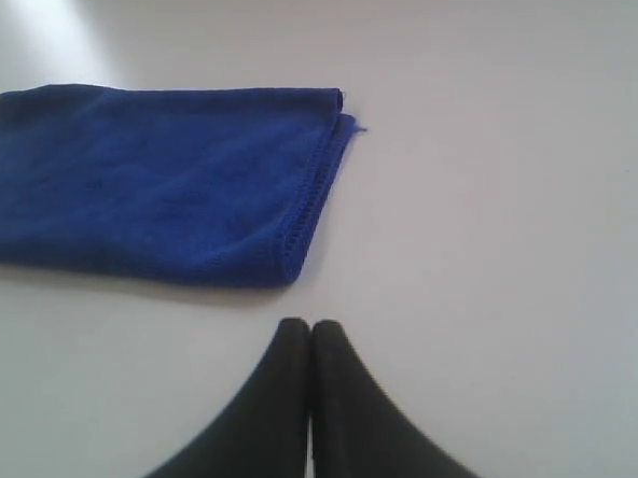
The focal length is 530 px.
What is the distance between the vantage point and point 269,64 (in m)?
0.431

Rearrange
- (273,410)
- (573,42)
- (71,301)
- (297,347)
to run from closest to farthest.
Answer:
(273,410) → (297,347) → (71,301) → (573,42)

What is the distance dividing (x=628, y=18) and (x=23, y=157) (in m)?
0.451

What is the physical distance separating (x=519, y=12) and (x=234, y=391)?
1.160ft

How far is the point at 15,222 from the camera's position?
344 millimetres

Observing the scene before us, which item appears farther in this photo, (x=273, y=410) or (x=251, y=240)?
(x=251, y=240)

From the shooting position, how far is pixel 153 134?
1.252 feet

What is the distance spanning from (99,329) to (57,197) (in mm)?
118

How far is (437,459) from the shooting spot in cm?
6.9

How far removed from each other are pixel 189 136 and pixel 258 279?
0.487 ft

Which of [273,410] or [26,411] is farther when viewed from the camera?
[26,411]

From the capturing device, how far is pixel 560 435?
21.0 centimetres

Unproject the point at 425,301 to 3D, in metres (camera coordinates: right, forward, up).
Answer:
(0.051, 0.259, -0.030)

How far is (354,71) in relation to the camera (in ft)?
1.316

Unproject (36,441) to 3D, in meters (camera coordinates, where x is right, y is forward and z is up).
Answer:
(-0.131, 0.249, -0.094)

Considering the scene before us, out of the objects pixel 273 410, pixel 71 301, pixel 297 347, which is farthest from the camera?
pixel 71 301

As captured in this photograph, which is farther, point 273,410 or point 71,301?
point 71,301

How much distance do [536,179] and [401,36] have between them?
0.615 ft

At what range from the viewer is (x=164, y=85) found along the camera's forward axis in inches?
17.28

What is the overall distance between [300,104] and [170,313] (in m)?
0.165

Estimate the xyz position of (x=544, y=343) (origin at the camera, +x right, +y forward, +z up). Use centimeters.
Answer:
(9.7, 23.5, -4.5)

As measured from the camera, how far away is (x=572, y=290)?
25.0 cm

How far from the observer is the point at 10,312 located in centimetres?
30.4
